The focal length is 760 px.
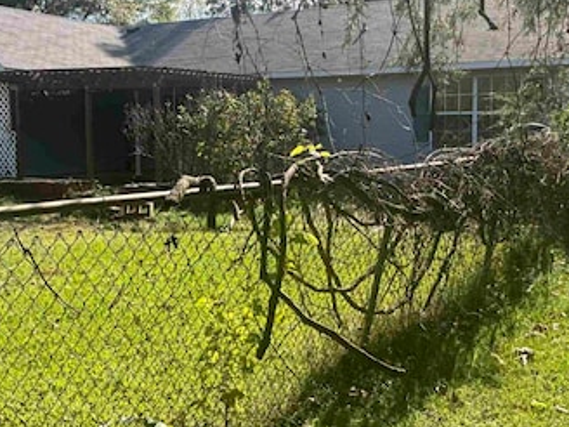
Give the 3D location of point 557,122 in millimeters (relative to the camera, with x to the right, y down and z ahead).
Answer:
(3149, -1060, 8858)

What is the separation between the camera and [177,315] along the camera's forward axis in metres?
5.70

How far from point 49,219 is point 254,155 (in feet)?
11.2

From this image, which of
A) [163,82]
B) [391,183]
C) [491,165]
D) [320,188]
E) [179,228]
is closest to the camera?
[320,188]

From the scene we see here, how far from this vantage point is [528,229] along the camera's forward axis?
25.0 ft

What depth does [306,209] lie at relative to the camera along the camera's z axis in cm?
370

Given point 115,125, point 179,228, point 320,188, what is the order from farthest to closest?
point 115,125 → point 179,228 → point 320,188

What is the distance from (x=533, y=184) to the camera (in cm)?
747

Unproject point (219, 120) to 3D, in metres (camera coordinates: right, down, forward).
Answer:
(-1.11, -1.58, 12.78)

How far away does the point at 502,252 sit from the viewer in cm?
729

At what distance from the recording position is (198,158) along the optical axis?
12956 mm

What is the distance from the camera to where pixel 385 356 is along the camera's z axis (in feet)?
16.0

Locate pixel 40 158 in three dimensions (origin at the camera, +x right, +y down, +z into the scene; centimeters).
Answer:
(-563, -127, 1727)

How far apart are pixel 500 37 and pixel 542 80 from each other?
9599 mm

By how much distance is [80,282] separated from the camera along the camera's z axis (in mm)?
7205

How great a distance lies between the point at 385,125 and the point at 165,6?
14513 mm

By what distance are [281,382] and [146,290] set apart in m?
2.78

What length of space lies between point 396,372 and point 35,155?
1425 centimetres

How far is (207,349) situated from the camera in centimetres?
311

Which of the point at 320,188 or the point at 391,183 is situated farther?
the point at 391,183

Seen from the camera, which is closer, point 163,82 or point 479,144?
point 479,144

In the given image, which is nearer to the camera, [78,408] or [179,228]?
[78,408]

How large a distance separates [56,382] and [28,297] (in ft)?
7.68
